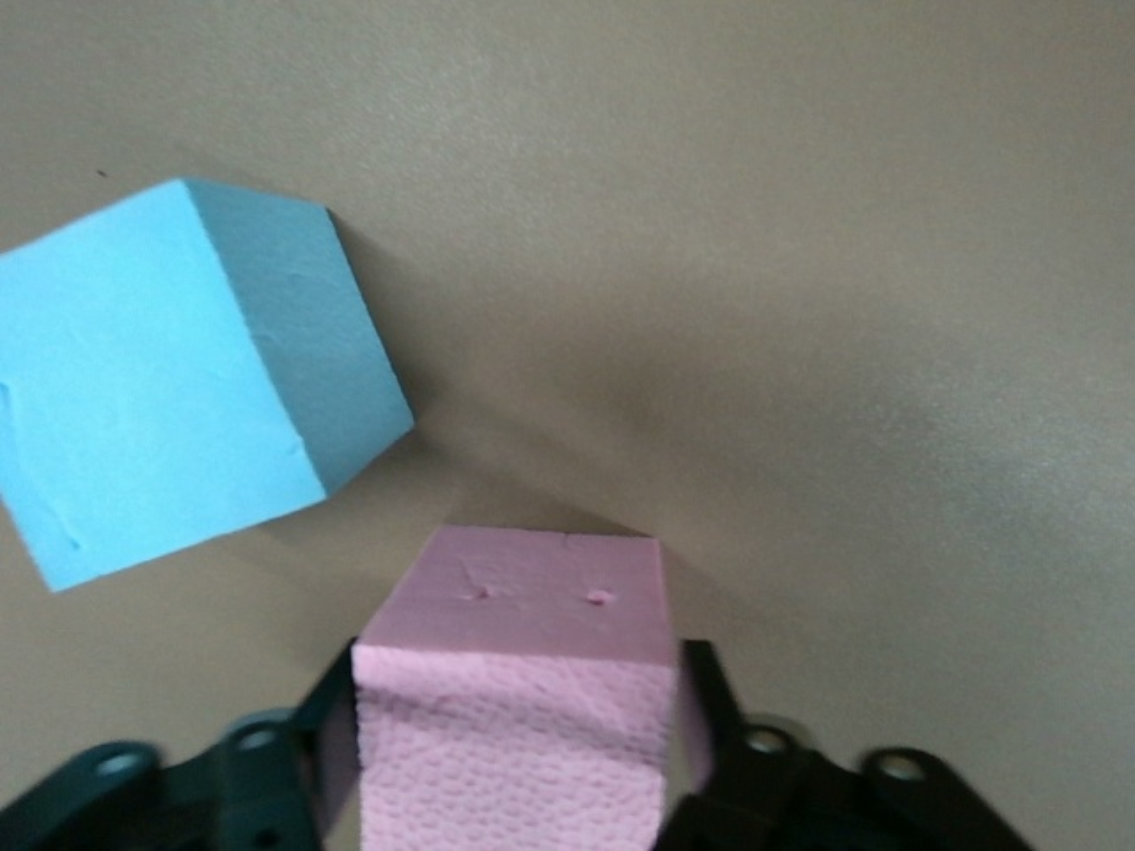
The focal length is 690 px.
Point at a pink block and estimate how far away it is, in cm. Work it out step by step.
Position in the image: (515, 663)
Edge pixels: (359, 688), (673, 688)
Apparent span = 673 - 359 = 314 px
True span: about 5.9 cm
Distance from the camera = focal length * true span / apparent span = 690 * 5.9 / 314 = 13.0 cm
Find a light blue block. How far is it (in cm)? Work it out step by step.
Position in the image: (199, 385)
Edge pixels: (104, 210), (236, 529)
Apparent span = sqrt((236 - 104)^2 + (529 - 210)^2) = 345 px
True span: about 5.8 cm
Distance from the camera = focal length * true span / apparent span = 690 * 5.8 / 345 = 11.6 cm
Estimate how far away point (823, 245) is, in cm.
16.5
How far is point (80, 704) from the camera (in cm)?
20.8
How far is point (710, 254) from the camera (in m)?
0.167
